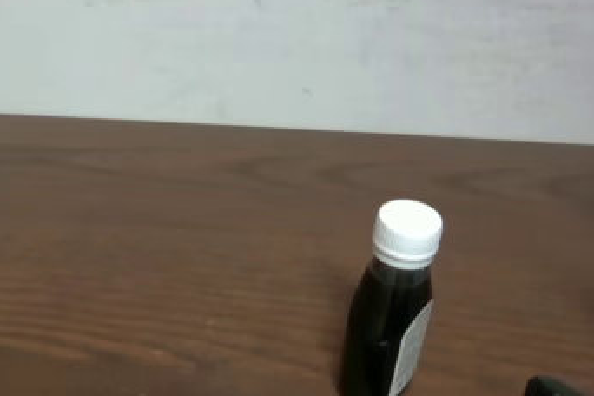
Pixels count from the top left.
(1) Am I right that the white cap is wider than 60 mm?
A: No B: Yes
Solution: A: No
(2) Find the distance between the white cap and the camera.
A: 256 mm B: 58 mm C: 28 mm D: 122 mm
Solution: A: 256 mm
